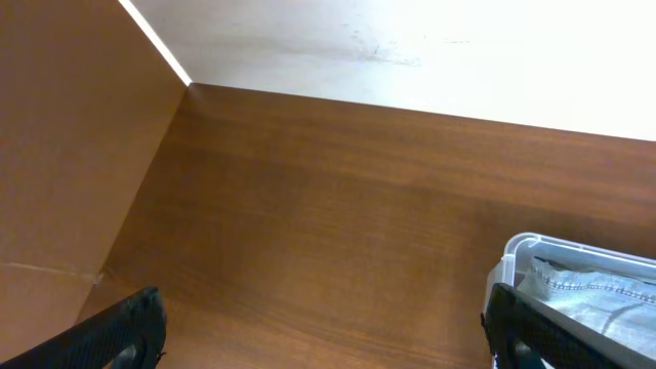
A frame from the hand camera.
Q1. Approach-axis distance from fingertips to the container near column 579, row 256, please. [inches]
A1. ~9.1 in

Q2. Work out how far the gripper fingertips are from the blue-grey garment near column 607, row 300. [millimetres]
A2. ~434 mm

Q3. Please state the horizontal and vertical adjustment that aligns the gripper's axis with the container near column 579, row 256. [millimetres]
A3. 284 mm right, 165 mm down

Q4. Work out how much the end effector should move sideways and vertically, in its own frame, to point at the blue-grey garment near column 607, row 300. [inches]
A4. 12.4 in right, 8.3 in down

